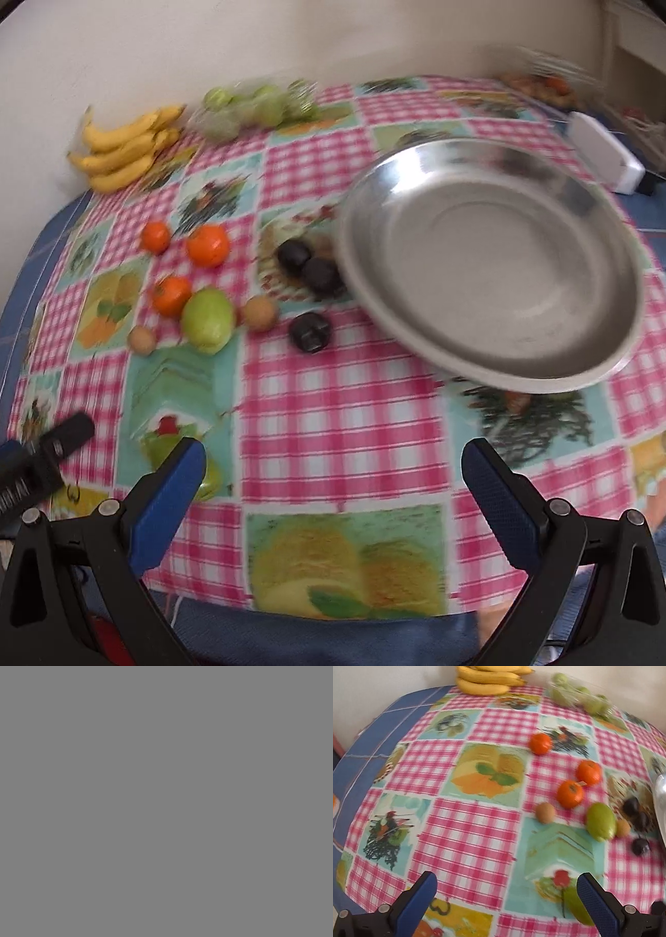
Input: What's farther from the viewpoint: the green guava @ x=600, y=822 or the surface at x=527, y=831?
Output: the surface at x=527, y=831
Input: What's the camera's distance to the surface at x=443, y=719? I need it in inches.
Output: 13.8 inches
Input: Which is at a greater distance from the camera, the surface at x=490, y=773 or the surface at x=588, y=777?
Output: the surface at x=490, y=773
Input: whether the surface at x=500, y=745 is farther from the viewer than the surface at x=513, y=887
Output: yes
